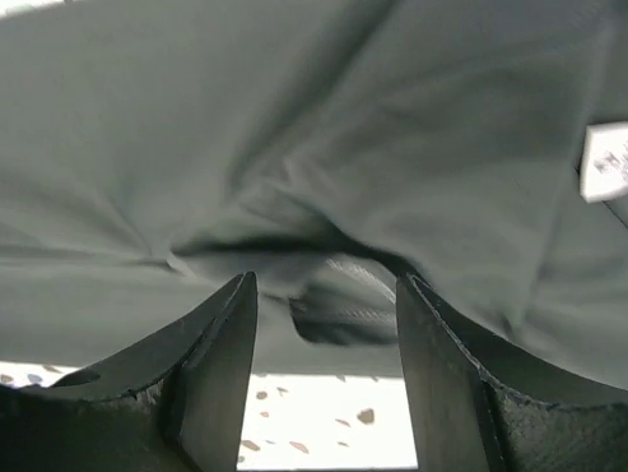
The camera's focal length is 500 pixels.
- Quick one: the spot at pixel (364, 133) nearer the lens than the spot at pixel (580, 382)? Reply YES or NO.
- NO.
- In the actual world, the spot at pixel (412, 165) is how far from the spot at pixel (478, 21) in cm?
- Around 5.2 centimetres.
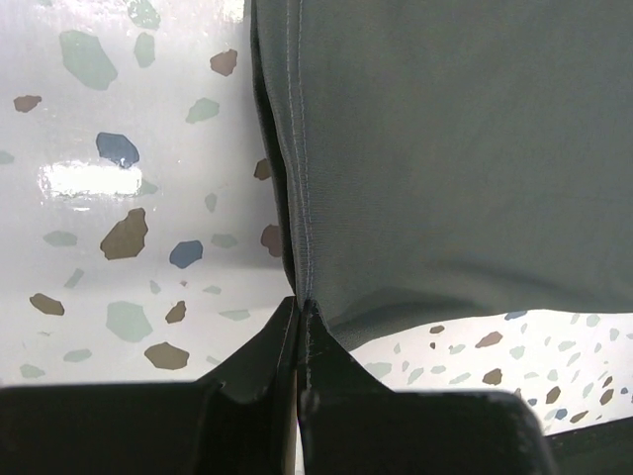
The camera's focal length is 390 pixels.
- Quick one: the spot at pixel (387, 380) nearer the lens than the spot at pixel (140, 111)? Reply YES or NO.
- NO.
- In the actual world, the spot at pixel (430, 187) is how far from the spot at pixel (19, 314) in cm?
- Around 19.2 centimetres.
